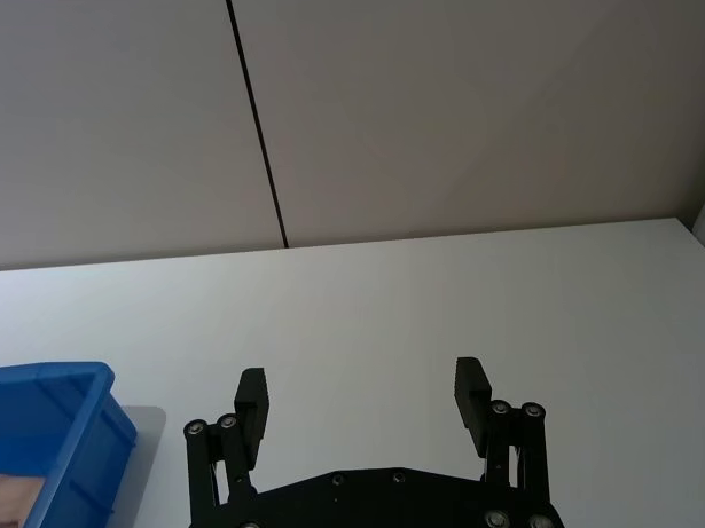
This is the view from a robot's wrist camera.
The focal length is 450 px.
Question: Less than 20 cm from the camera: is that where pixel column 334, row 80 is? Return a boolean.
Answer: False

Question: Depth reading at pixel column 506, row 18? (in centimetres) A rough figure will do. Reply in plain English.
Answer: The distance between the lens and pixel column 506, row 18 is 36 cm.

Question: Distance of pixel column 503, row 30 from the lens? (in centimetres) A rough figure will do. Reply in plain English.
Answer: Measured from the camera, pixel column 503, row 30 is 37 cm away.

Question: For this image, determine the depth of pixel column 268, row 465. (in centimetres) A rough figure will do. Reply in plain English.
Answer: The estimated depth of pixel column 268, row 465 from the camera is 32 cm.

